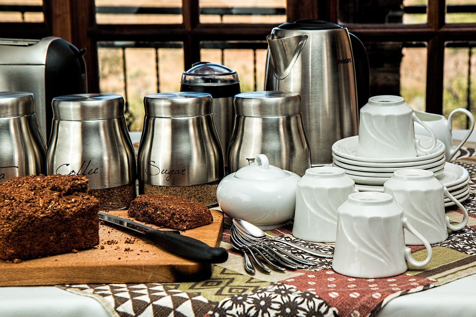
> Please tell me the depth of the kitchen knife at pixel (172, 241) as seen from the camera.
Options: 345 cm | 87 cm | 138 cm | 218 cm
87 cm
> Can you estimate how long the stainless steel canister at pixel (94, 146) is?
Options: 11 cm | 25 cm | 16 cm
16 cm
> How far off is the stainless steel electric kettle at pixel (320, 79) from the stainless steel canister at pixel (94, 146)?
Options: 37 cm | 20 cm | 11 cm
37 cm
